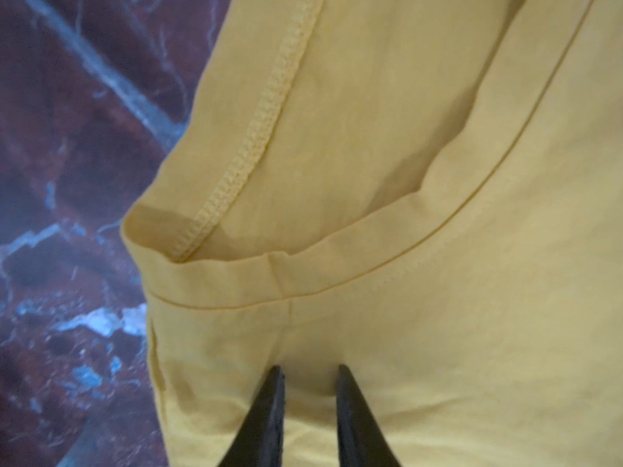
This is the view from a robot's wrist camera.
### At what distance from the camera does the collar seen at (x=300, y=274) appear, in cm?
I'd estimate 9.0 centimeters.

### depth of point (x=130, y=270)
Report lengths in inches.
Maybe 3.6 inches.

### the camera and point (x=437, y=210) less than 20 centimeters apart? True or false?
true

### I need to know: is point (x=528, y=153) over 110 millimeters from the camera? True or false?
false

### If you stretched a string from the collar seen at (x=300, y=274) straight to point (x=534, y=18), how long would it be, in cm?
~9.8 centimeters

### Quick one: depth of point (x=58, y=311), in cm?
Somewhere near 9.5 centimeters.

